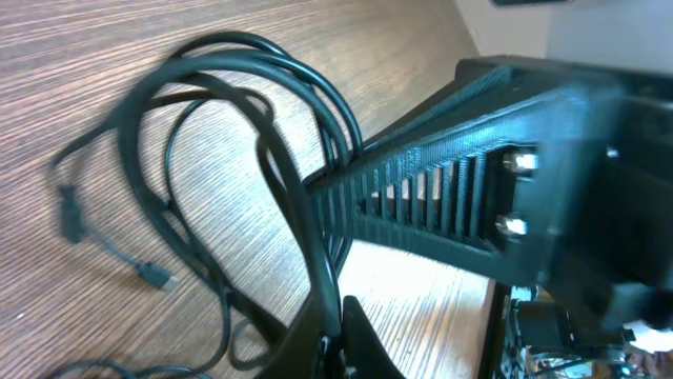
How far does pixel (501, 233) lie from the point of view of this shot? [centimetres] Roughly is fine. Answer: 10
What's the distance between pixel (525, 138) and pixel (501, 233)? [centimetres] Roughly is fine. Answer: 3
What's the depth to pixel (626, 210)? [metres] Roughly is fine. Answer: 0.09
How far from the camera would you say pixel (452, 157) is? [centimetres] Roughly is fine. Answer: 9
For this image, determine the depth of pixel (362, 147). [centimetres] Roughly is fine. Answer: 10
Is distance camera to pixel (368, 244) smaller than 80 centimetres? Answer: yes
